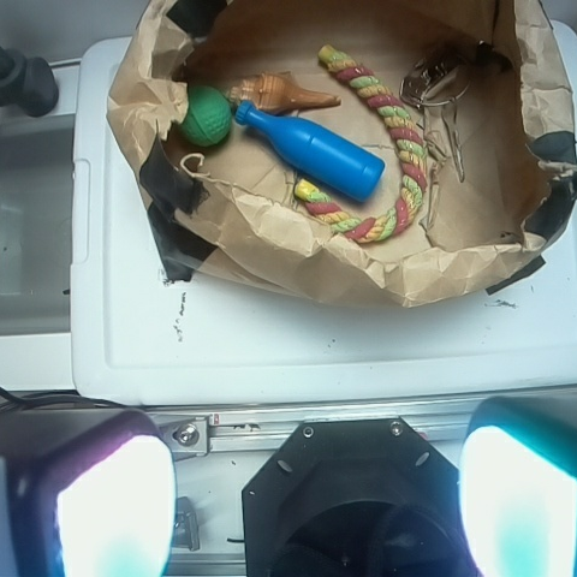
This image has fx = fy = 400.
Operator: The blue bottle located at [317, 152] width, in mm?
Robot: 34 mm
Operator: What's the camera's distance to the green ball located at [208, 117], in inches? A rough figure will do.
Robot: 11 in
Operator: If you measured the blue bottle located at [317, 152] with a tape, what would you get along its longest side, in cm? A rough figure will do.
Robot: 11 cm
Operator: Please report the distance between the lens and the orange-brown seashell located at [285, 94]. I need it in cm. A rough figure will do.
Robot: 28 cm
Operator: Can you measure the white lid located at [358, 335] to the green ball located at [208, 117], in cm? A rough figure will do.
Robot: 19 cm
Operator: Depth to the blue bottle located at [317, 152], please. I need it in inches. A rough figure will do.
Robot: 11 in
